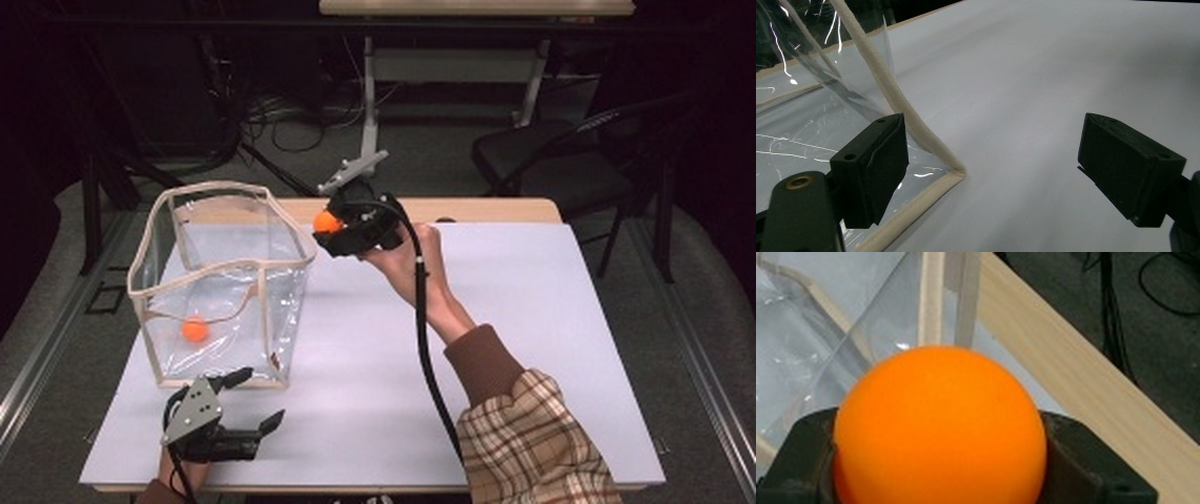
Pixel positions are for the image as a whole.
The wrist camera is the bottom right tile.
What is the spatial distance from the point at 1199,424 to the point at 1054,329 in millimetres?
981

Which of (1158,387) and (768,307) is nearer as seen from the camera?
(768,307)

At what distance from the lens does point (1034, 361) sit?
0.47 m

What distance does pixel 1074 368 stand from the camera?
0.48 metres

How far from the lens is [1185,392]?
55.18 inches

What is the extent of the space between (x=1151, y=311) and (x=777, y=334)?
4.461 ft

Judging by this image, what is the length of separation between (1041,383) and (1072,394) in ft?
0.10

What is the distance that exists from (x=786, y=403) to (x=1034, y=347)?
23.9 centimetres

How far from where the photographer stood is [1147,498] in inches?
2.88

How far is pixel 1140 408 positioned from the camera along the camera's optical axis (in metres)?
0.47

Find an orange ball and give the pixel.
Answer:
(937, 451)

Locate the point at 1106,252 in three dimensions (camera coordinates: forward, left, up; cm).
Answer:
(167.0, -39.3, 39.0)

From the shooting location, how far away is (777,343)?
386 mm

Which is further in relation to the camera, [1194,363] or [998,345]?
[1194,363]

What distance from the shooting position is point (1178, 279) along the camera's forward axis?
1689 millimetres

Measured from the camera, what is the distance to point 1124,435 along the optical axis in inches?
17.44

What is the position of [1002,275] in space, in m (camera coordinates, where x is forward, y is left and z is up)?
(0.537, -0.023, 0.107)
